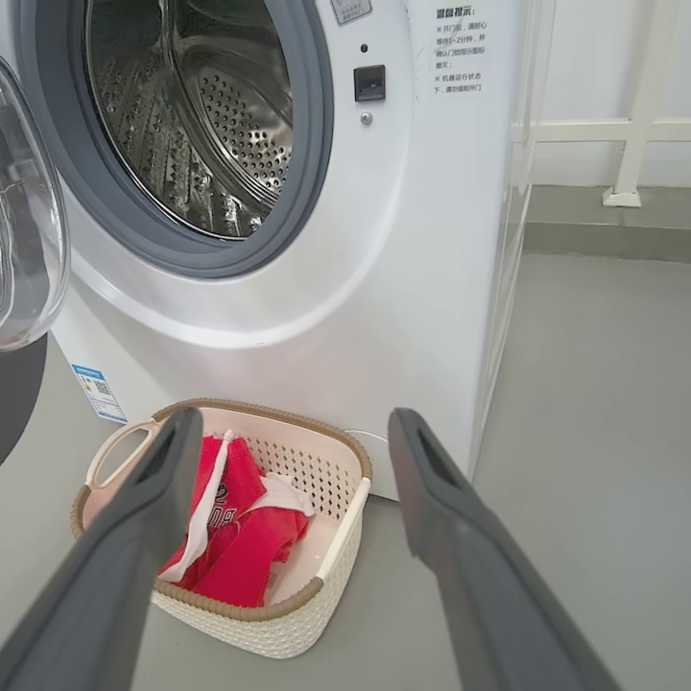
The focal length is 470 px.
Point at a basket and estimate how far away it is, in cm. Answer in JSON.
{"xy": [303, 449], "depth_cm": 57.7}
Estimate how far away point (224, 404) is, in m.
0.61
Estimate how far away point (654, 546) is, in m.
0.52
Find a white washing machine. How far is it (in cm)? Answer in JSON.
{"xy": [209, 198], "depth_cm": 79.6}
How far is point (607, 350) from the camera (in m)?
0.79
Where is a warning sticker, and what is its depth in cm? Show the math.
Pixel: (461, 27)
Opposite edges: (434, 50), (486, 50)
Size in pixels = 486 - 434 = 52 px
Real size: about 3.1 cm
Distance = focal length * real size / size in pixels = 470 * 3.1 / 52 = 28.0 cm
